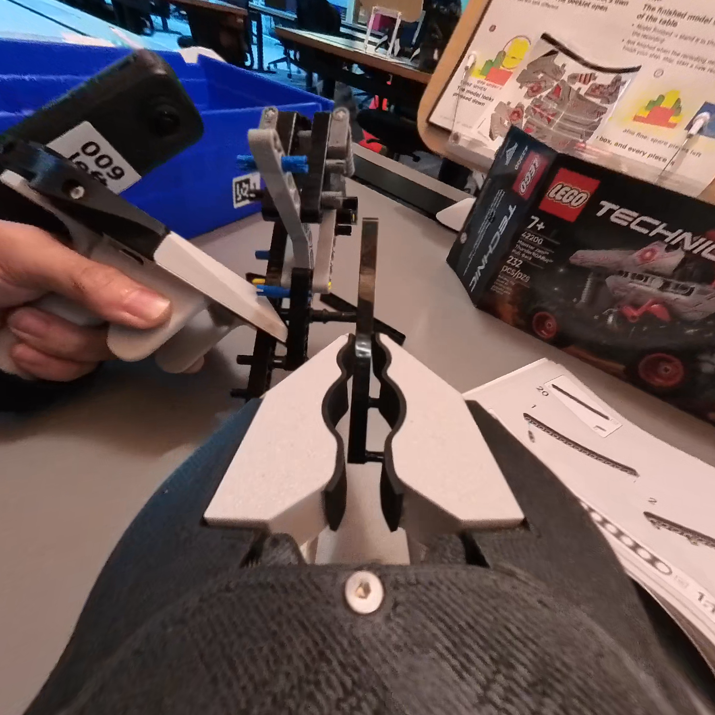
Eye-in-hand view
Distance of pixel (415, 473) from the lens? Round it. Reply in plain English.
It's roughly 7 centimeters from the lens.
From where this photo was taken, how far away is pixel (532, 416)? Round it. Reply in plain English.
It's about 24 centimeters away.
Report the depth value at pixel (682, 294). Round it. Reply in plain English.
Pixel (682, 294) sits about 24 centimeters away.
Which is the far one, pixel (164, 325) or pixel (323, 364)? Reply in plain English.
Pixel (164, 325) is deeper.
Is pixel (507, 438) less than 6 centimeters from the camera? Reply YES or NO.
NO.
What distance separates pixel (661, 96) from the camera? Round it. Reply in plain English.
Around 30 centimeters.
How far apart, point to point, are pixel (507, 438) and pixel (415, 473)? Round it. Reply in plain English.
I get 3 centimeters.
